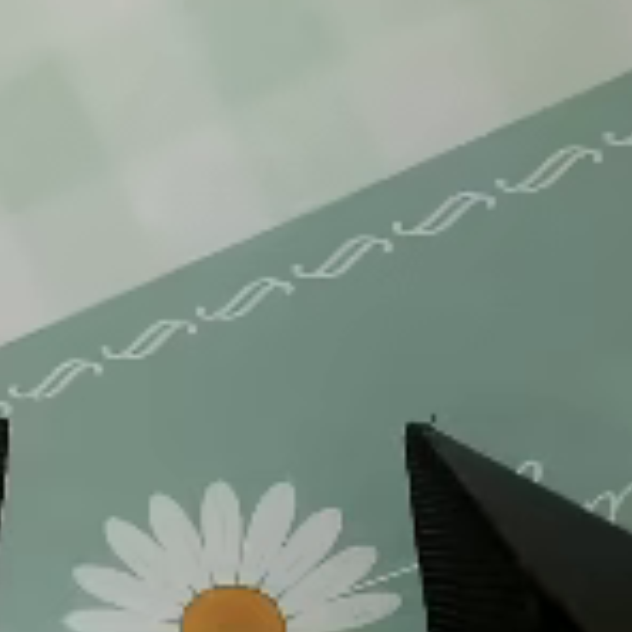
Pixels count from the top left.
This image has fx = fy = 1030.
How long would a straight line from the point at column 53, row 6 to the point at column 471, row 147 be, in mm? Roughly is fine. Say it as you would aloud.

One hundred thirty-six millimetres

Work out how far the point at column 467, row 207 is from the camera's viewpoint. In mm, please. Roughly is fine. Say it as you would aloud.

Three hundred thirty millimetres

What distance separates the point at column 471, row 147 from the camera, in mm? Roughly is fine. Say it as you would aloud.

Three hundred twenty-four millimetres

